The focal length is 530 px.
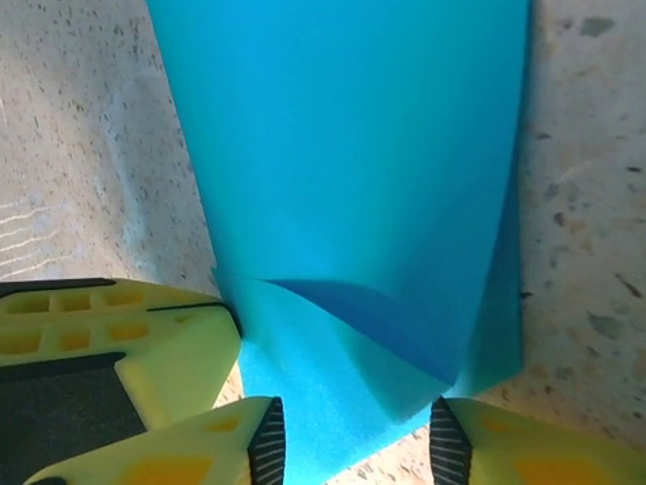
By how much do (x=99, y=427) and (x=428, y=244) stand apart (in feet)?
0.278

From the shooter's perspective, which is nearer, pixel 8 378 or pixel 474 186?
pixel 474 186

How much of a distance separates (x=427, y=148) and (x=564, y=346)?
0.119 ft

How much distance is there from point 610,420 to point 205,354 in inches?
3.82

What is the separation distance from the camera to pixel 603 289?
0.069 meters

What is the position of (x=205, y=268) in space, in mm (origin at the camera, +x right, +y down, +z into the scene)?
(-35, 8, 162)

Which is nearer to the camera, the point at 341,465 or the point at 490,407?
the point at 490,407

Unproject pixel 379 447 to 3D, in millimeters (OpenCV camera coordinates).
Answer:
(13, 47, 121)

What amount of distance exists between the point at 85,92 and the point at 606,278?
179 millimetres

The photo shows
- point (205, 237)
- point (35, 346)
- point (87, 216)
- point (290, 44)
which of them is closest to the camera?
point (290, 44)

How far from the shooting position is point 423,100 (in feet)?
0.263

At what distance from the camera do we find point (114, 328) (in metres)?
0.136

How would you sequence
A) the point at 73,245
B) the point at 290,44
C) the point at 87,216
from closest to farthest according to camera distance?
the point at 290,44, the point at 87,216, the point at 73,245

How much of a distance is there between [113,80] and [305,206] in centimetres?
9.2

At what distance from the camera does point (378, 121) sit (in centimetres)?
8.8

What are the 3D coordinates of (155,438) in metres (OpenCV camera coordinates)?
(-0.023, 0.027, 0.075)

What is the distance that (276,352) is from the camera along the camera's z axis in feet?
0.465

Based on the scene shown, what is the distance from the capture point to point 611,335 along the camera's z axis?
0.232 ft

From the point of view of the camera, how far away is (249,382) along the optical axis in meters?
0.160

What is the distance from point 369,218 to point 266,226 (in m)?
0.036

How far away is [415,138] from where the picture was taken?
0.084 metres

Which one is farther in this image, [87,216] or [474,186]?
[87,216]

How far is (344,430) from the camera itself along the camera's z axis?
129 mm
